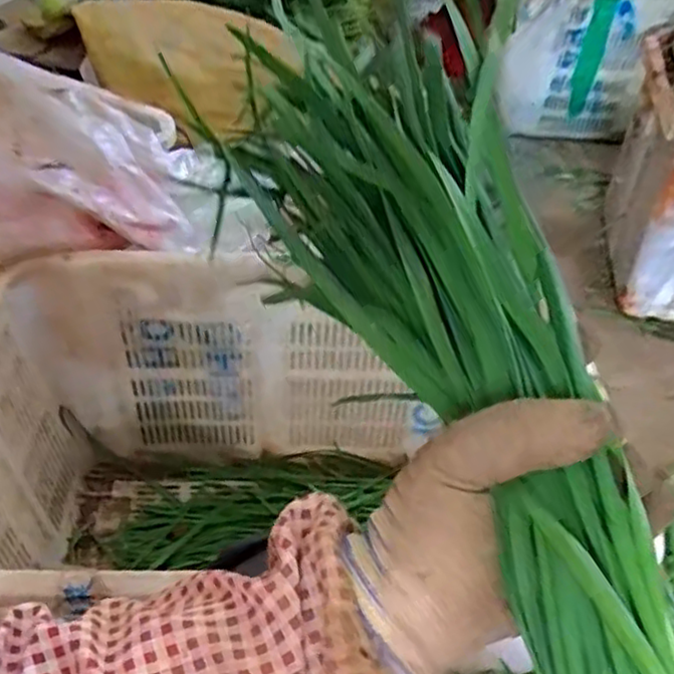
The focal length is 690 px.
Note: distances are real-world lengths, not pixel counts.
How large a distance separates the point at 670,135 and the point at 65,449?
97.5 centimetres

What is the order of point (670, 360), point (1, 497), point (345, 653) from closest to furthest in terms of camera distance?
point (345, 653), point (1, 497), point (670, 360)

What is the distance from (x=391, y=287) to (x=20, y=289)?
2.008ft

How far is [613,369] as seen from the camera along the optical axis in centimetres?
118.8

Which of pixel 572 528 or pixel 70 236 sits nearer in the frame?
pixel 572 528

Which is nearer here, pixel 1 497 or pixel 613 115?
pixel 1 497

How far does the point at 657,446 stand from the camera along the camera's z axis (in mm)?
1074

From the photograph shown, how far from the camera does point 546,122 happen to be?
5.816 ft

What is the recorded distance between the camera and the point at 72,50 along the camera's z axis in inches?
56.51

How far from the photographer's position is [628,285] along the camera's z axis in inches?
50.59

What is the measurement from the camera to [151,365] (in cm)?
93.0

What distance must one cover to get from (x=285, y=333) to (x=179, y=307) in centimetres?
14.3

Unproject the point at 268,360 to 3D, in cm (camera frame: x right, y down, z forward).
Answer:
(-9.7, 3.8, 95.1)

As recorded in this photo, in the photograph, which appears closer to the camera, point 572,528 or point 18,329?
point 572,528

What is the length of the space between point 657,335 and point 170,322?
2.784 ft

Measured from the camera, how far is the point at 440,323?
0.981 ft

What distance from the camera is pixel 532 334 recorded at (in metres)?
0.288

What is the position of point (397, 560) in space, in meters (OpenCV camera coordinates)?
(0.023, 0.088, 0.262)

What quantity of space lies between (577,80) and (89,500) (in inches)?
54.48

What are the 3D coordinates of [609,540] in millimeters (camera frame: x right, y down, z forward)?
(94, 73, 245)

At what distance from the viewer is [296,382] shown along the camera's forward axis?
3.184 feet

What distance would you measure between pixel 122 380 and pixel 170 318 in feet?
0.400

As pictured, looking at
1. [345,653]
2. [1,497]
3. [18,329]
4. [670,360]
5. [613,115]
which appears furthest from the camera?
[613,115]
